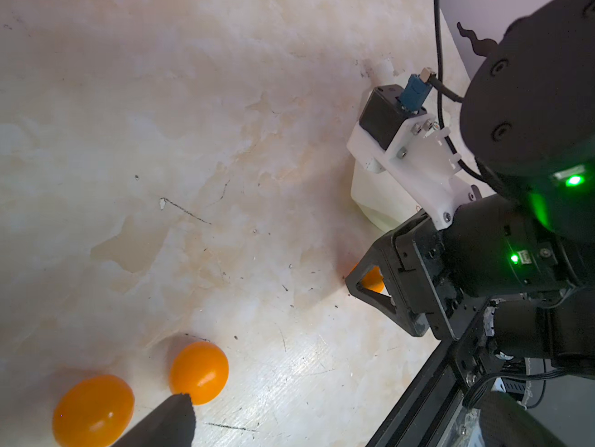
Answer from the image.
Compute the distance along the gripper's forward axis from the finger tips to the orange located at (93,415). (in metres) Digits only.
0.033
lateral/vertical alignment correction for the orange located at (93,415)
(in metres) Digits only. Count right and down as positive.
[-0.113, +0.046]
